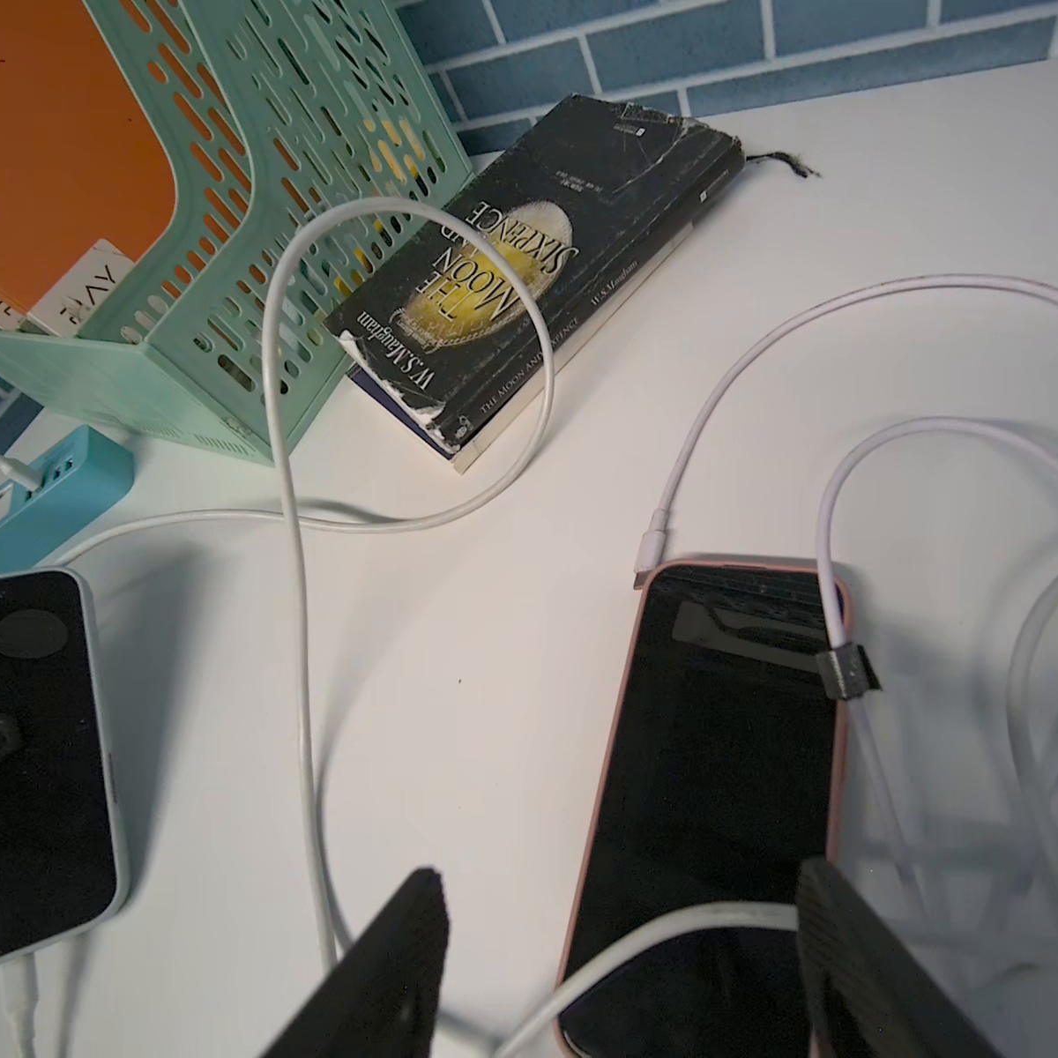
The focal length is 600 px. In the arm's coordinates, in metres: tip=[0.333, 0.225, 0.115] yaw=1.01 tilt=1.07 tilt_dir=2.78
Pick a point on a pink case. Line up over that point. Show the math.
Pink case: at (721, 733)
Where the gripper would land: (714, 922)
Error right in the picture: about 0.006 m
Error up in the picture: about 0.050 m
Picture right, in the arm's axes = (cos(yaw), sin(yaw)) = (cos(1.01), sin(1.01)) = (0.532, 0.847)
Picture up, in the arm's axes = (-sin(yaw), cos(yaw)) = (-0.847, 0.532)
Move = error right * picture right + error up * picture up = 0.006 * (0.532, 0.847) + 0.050 * (-0.847, 0.532) = (-0.039, 0.032) m
New position = tip + move = (0.333, 0.225) + (-0.039, 0.032) = (0.294, 0.257) m
Distance to move = sqrt((-0.039)^2 + 0.032^2) = 0.050 m
Lined up before moving (within 0.02 m)? 0.050 >= 0.02, so no
